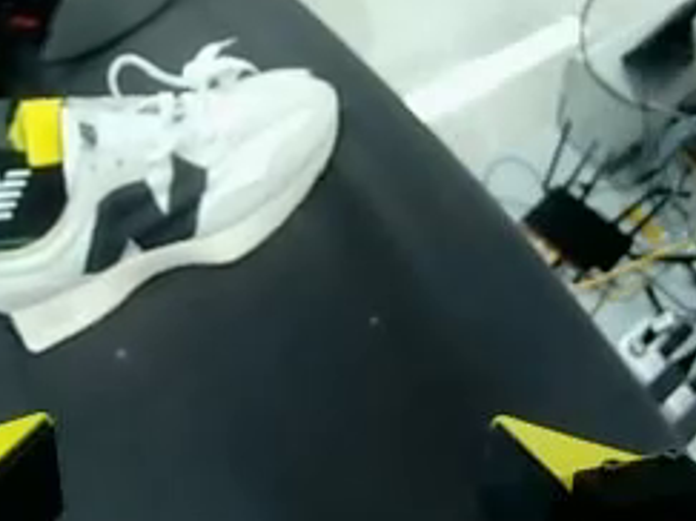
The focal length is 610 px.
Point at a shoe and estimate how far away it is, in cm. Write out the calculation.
Position in the image: (181, 178)
Edge pixels: (75, 102), (215, 265)
Apparent span = sqrt((215 - 75)^2 + (265 - 102)^2) = 215 px
True span ≈ 14.1 cm
Distance from the camera = focal length * true span / apparent span = 610 * 14.1 / 215 = 40.0 cm
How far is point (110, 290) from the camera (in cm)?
39.3
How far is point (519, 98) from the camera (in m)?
1.459
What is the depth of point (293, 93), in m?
0.414
